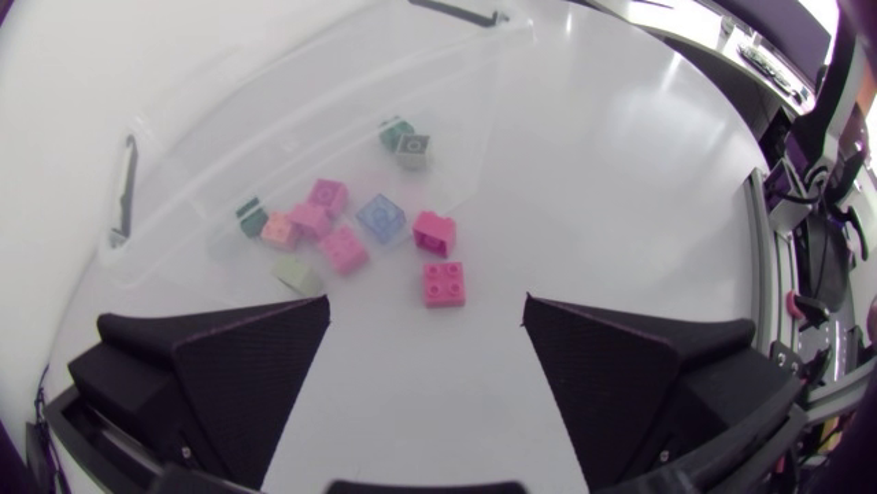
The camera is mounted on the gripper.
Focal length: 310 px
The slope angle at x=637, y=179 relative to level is 0 degrees.
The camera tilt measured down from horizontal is 62 degrees.
